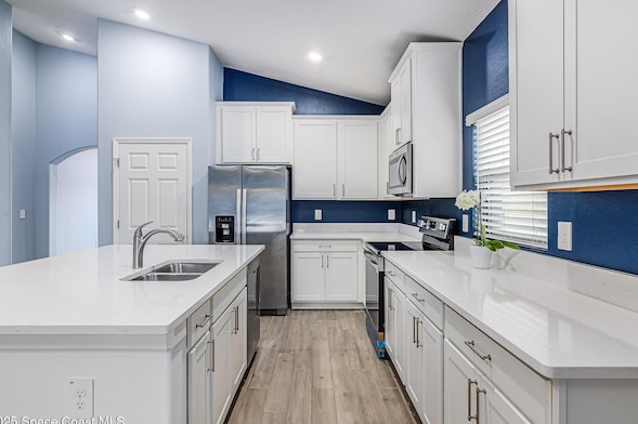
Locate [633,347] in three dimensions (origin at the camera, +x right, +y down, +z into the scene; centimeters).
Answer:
(85, 37, 104)

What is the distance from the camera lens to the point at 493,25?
249cm

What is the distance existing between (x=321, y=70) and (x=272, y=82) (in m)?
0.97

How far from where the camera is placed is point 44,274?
6.74 feet

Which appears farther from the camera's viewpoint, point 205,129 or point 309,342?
point 205,129

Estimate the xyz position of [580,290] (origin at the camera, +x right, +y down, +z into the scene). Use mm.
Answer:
(1110, 334, 1646)

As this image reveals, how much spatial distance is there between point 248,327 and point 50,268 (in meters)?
1.31

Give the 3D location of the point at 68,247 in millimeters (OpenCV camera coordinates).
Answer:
(-4210, 593, 6633)

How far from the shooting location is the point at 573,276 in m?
1.69

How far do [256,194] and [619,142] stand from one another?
3.74m

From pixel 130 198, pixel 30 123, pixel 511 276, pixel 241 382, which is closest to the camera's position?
pixel 511 276

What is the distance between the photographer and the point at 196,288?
5.74 ft

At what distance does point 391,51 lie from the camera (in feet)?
11.8

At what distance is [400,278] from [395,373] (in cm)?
84

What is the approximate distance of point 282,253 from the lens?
180 inches

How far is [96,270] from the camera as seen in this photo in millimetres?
2150

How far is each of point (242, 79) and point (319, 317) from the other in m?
3.24

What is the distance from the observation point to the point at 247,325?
285cm

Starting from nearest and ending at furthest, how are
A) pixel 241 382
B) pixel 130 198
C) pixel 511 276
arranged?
1. pixel 511 276
2. pixel 241 382
3. pixel 130 198

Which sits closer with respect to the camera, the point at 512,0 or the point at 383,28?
the point at 512,0

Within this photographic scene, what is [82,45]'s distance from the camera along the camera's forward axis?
217 inches

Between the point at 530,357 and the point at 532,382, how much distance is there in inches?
3.6

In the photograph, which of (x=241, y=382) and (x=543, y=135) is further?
(x=241, y=382)
